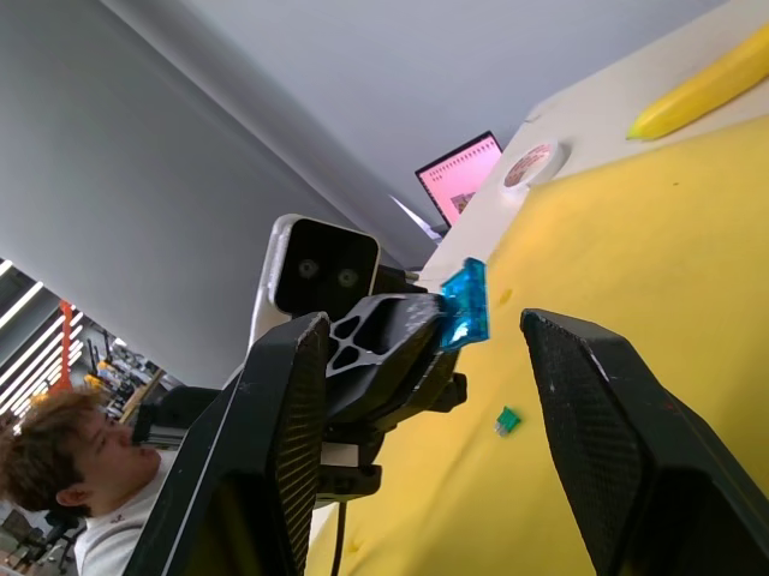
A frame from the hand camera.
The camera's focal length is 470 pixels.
### Would the green fuse at (508, 419) need a longer hook than the blue fuse at (463, 291) to pull it in to the camera?
Yes.

### A curtain is lowered over the photo from its top edge. Which of the green fuse at (508, 419) or the blue fuse at (463, 291) gets covered first?
The blue fuse.

### Of the blue fuse at (463, 291) and the green fuse at (508, 419), is the green fuse at (508, 419) the one that isn't nearer the camera?
Yes.

### After a vertical flip (top swapped with bottom), which half of the image would the green fuse at (508, 419) be in, right or left?
Right.

